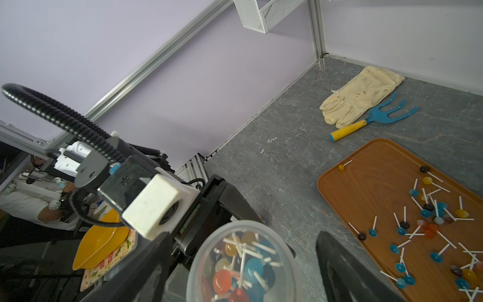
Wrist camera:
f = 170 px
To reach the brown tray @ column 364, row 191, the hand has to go right.
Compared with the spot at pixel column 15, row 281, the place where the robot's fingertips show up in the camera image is higher.
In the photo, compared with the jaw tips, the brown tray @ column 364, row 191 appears higher.
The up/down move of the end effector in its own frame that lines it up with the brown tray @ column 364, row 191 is 18.6 cm down.
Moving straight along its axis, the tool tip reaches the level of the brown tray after 26.3 cm.
